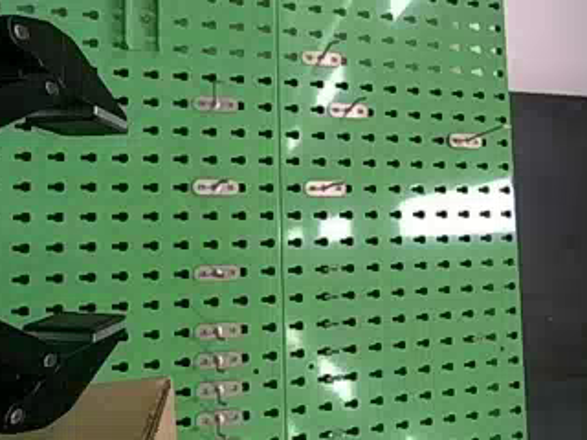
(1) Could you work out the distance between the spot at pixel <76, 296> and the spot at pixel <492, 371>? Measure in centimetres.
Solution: Approximately 85.9 centimetres.
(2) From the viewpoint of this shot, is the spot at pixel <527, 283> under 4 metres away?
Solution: yep
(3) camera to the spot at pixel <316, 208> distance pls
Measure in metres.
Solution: 0.799 metres from the camera.
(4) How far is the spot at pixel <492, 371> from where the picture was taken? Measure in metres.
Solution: Somewhere near 0.854 metres.
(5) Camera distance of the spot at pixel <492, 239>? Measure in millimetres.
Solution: Looks like 874 millimetres.
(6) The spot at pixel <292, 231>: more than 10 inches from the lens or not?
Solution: yep
